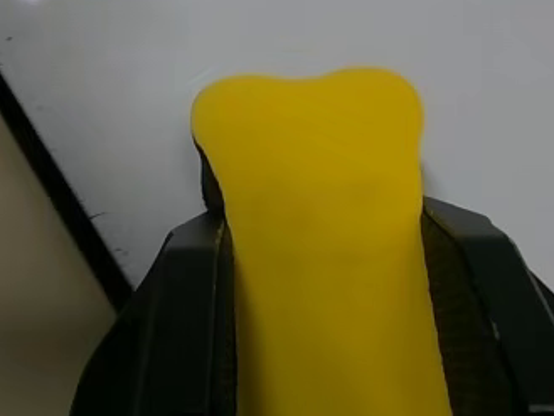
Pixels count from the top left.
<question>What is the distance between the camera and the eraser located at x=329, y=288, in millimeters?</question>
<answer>91 millimeters.</answer>
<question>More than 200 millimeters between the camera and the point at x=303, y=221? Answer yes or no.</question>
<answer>No.</answer>
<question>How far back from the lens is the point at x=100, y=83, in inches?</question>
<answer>4.6 inches.</answer>
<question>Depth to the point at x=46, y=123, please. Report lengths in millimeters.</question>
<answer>116 millimeters.</answer>
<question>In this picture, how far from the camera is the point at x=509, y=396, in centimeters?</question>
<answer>6.4 centimeters.</answer>
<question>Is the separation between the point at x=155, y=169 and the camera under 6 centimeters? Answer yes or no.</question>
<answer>No.</answer>
